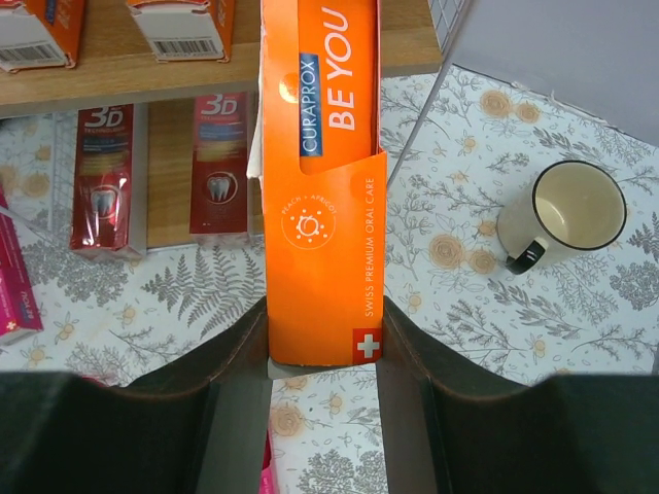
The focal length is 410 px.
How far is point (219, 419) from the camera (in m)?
0.07
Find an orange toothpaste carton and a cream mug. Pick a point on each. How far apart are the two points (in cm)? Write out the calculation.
Orange toothpaste carton: pixel (323, 156), depth ≈ 12.2 cm
Cream mug: pixel (570, 213), depth ≈ 41.5 cm
Offset in the image plane ≈ 25.2 cm
Depth offset = 41.5 - 12.2 = 29.3 cm
Straight-line distance = √(offset in the image plane² + depth offset²) = √(25.2² + 29.3²) = 38.6 cm
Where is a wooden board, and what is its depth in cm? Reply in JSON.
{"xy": [117, 71], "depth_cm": 19.4}
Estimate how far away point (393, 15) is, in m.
0.21
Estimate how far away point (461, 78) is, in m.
0.50
